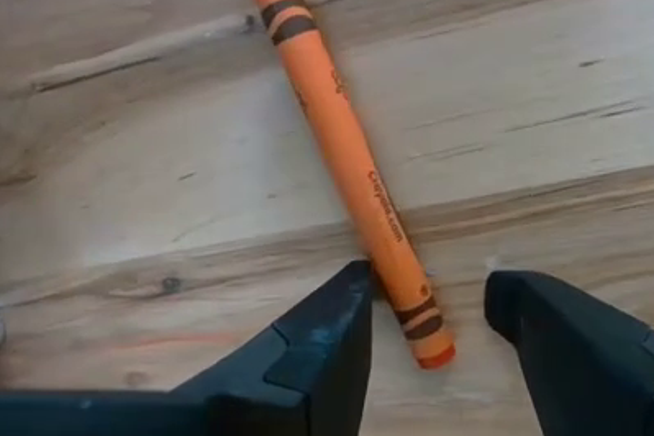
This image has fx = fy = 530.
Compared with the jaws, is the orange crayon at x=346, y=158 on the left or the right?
Left for the orange crayon at x=346, y=158.
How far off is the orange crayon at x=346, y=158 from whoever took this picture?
Roughly 3.7 inches from the viewpoint.
